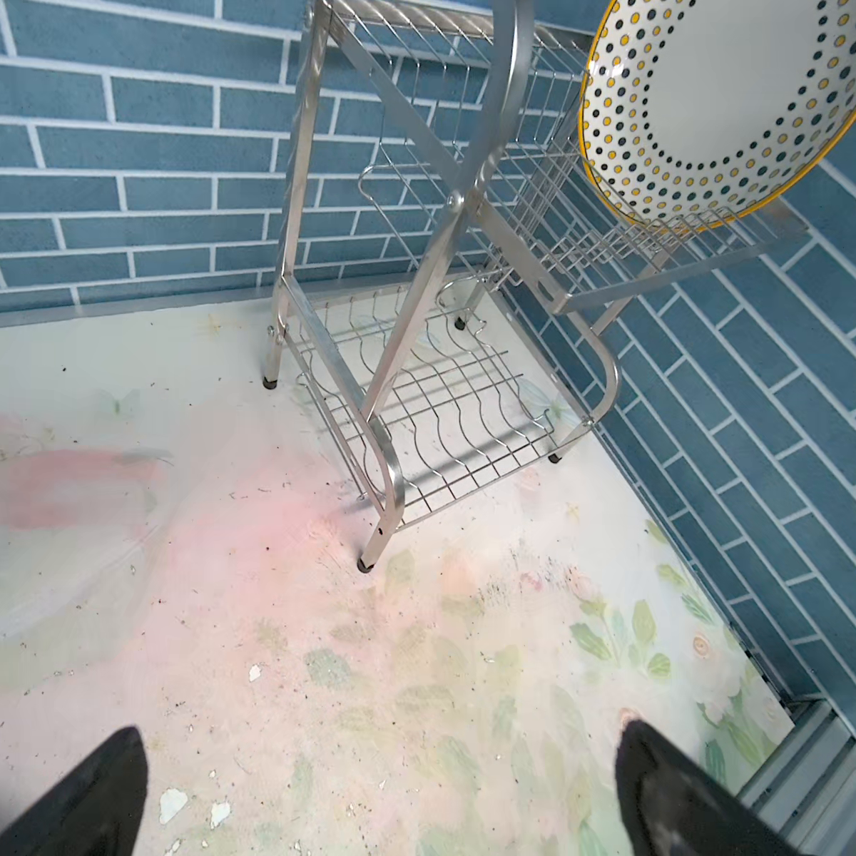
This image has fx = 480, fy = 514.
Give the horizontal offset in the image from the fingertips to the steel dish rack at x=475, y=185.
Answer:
Right 2 inches
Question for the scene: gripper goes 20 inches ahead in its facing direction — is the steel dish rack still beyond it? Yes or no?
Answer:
No
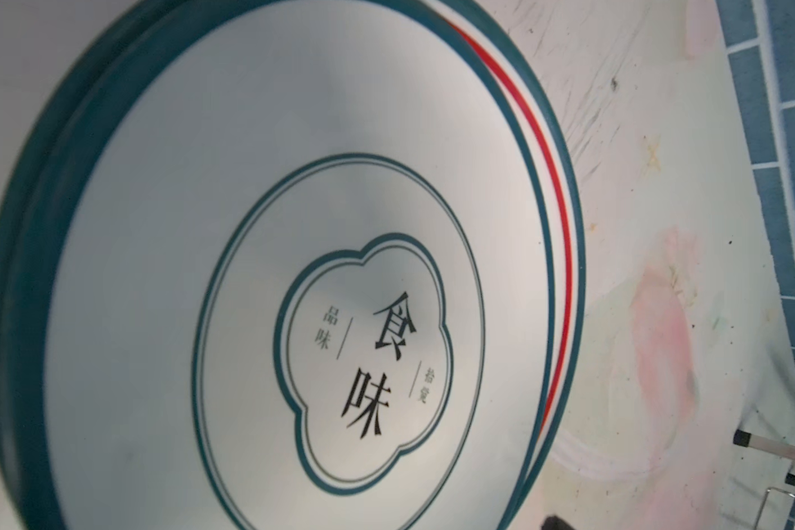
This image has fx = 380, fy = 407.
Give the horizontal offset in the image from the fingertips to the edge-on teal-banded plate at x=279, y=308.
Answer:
Left 1 inch
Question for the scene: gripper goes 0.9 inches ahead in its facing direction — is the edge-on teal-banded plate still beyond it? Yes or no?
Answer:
Yes
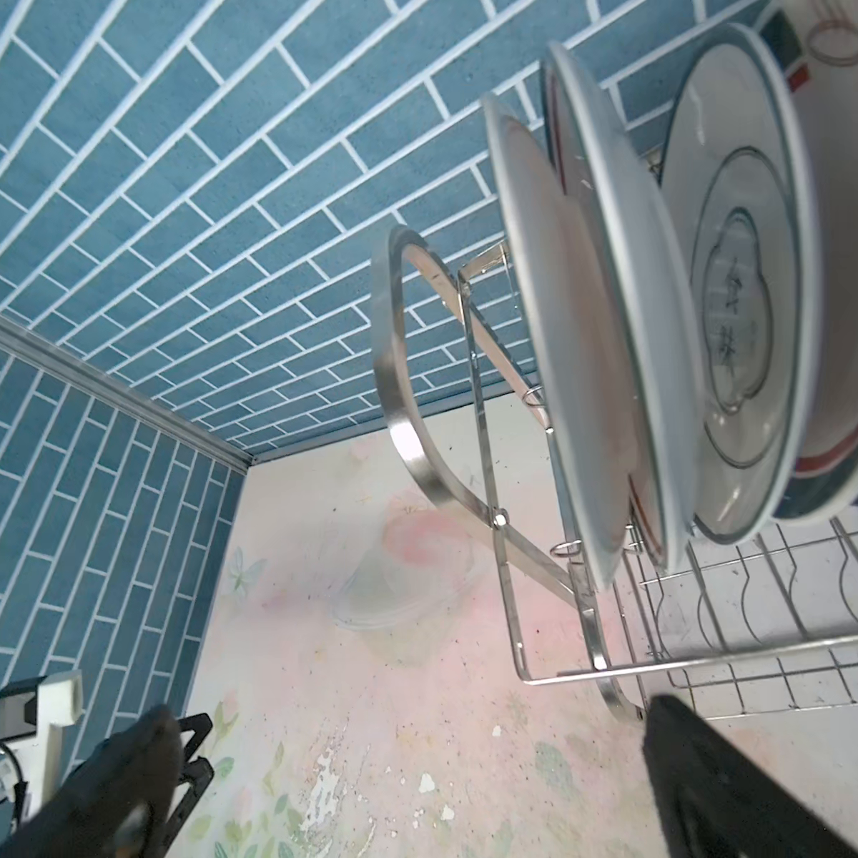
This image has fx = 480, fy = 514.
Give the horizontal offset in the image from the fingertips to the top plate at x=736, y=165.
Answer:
Right 5 inches
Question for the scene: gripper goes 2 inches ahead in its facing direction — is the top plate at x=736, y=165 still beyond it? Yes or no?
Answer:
Yes
